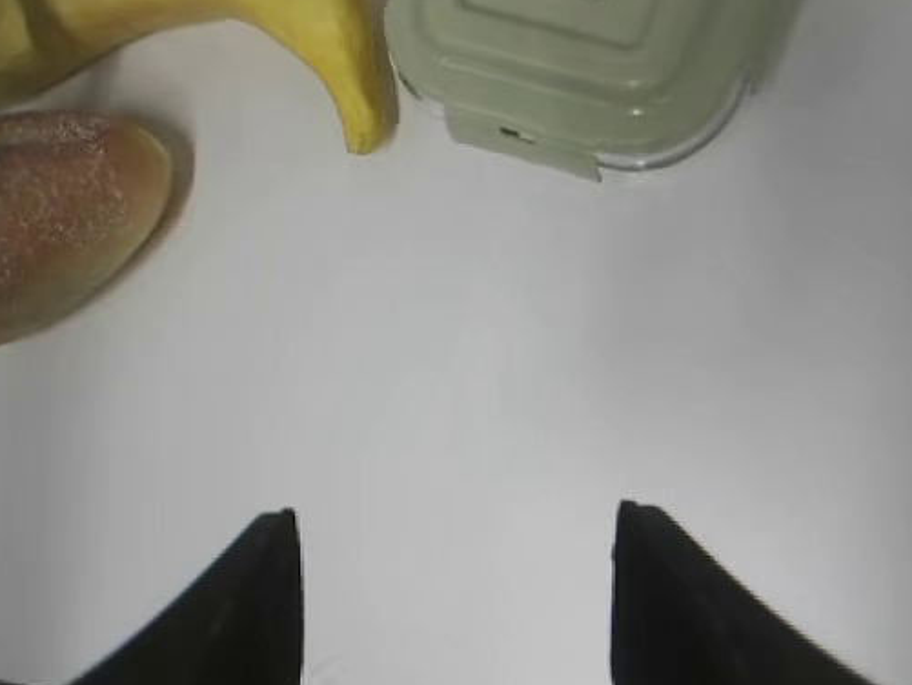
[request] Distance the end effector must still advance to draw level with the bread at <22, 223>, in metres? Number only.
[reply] 0.19
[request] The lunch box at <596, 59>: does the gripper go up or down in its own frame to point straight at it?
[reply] up
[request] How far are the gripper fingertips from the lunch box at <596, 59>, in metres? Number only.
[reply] 0.16
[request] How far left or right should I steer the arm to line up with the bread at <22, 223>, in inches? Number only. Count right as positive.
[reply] -5
